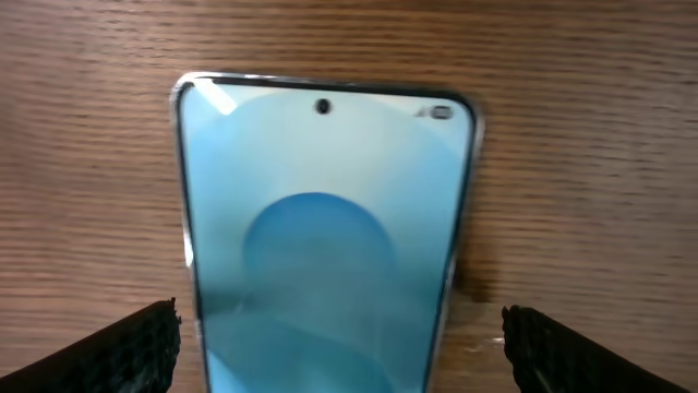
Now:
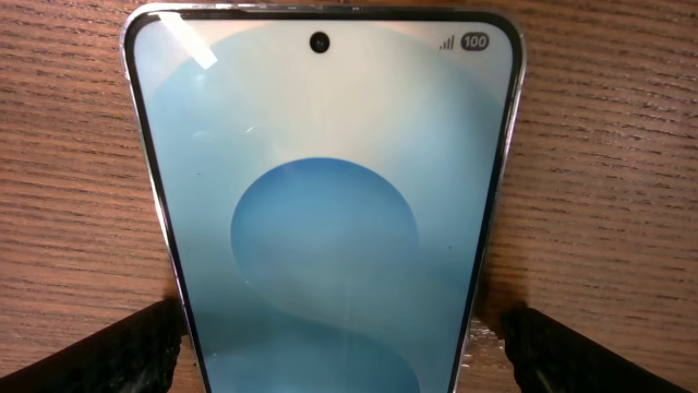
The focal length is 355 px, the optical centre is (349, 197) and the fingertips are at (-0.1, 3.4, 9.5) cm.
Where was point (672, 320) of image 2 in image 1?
[665, 322]
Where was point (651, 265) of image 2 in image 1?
[634, 272]
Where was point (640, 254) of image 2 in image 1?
[622, 263]
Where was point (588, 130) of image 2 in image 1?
[553, 162]
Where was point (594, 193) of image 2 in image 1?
[569, 213]
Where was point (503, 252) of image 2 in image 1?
[498, 268]
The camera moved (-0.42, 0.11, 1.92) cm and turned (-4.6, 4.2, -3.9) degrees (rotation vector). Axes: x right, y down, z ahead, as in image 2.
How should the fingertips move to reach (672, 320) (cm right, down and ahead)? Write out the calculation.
Same point in image 1: (665, 322)
Lens distortion: small
Without the rotation = (665, 322) rotated by (4.6, -4.2, 3.9) degrees = (607, 303)
Shift in x = 607 - 672 = -65 px
Pixels from centre = 607 - 349 = 258 px
Depth = (focal length * move right - pixels from centre * move ahead) / shift = (355 * (-0.42) - 258 * 1.92) / (-65) = (-149.1 - 495.36) / (-65) = -644.46 / (-65) = 9.9 cm
Right of the camera = (x - centre x) * depth / focal length = (672 - 349) * 9.9 / 355 = 9.0 cm
Down from the camera = (y - centre y) * depth / focal length = (320 - 197) * 9.9 / 355 = 3.4 cm
From the fingertips = (right, down, depth) - fingertips = (9.0, 3.4, 9.9) - (-0.1, 3.4, 9.5) = (9.1, 0.0, 0.4) cm
Between the fingers? no
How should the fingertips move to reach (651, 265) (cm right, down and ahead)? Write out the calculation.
Same point in image 1: (634, 272)
Lens distortion: small
Without the rotation = (634, 272) rotated by (4.6, -4.2, 3.9) degrees = (585, 257)
Shift in x = 585 - 651 = -66 px
Pixels from centre = 585 - 349 = 236 px
Depth = (focal length * move right - pixels from centre * move ahead) / shift = (355 * (-0.42) - 236 * 1.92) / (-66) = (-149.1 - 453.12) / (-66) = -602.22 / (-66) = 9.1 cm
Right of the camera ≈ 7.9 cm
Down from the camera ≈ 1.8 cm
From the fingertips = (right, down, depth) - fingertips = (7.9, 1.8, 9.1) - (-0.1, 3.4, 9.5) = (8.0, -1.6, -0.4) cm
Between the fingers? no
